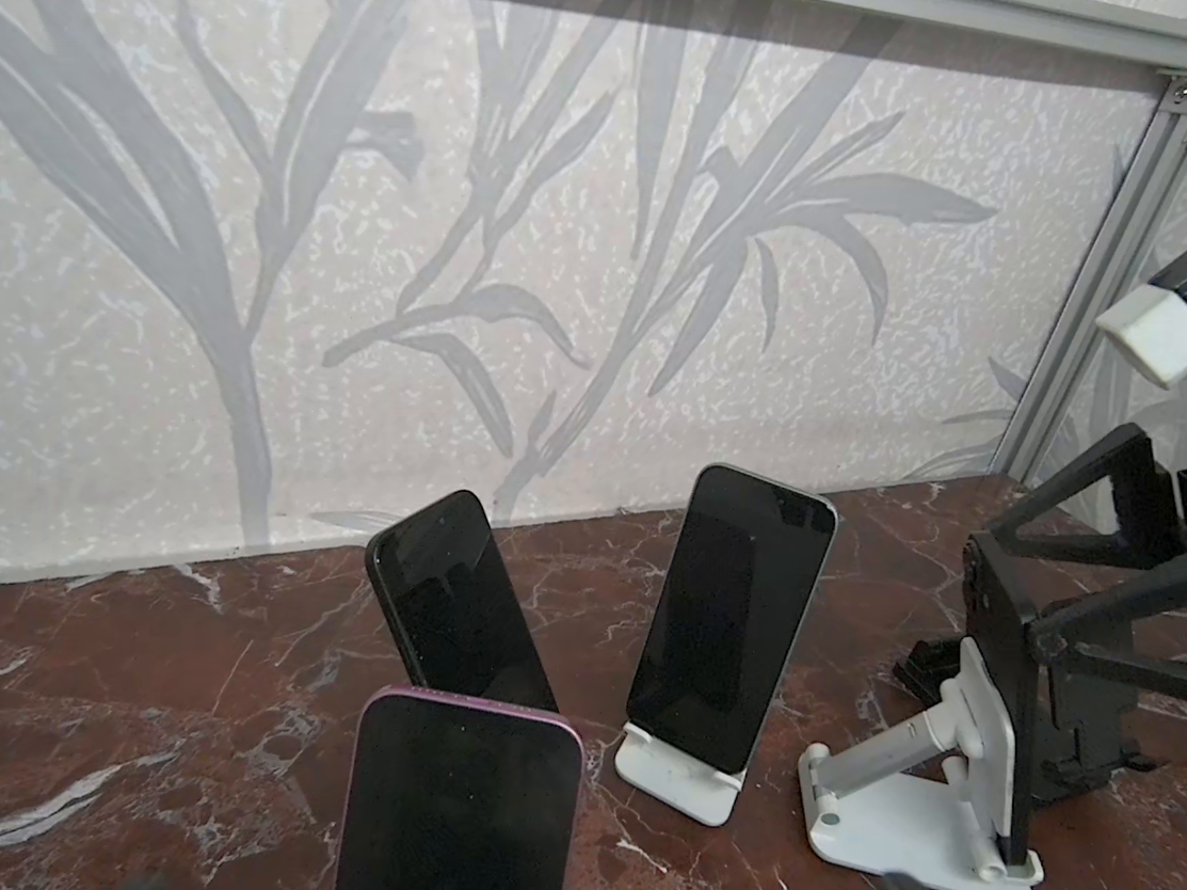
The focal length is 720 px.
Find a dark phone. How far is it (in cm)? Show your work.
Pixel: (755, 529)
Endpoints: (680, 748), (773, 483)
Size in the image = √((773 − 680)² + (748 − 483)²) = 281 px
Actual size ≈ 14.3 cm
Distance from the camera = focal length × actual size / size in the image = 720 × 14.3 / 281 = 36.6 cm
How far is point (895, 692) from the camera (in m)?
0.49
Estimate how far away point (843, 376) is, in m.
0.70
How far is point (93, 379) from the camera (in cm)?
47.6
